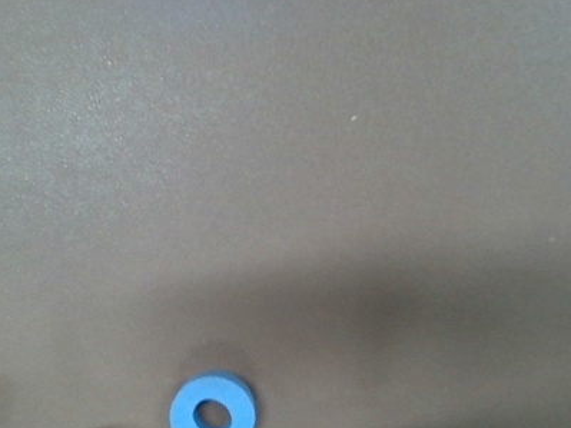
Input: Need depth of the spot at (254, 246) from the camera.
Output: about 163mm
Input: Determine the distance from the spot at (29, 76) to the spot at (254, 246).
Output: about 82mm
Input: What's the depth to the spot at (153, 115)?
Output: about 162mm
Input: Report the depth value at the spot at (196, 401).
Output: about 155mm
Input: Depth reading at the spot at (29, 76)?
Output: about 161mm
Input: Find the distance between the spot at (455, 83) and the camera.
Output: about 165mm
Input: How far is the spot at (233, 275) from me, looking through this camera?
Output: about 163mm
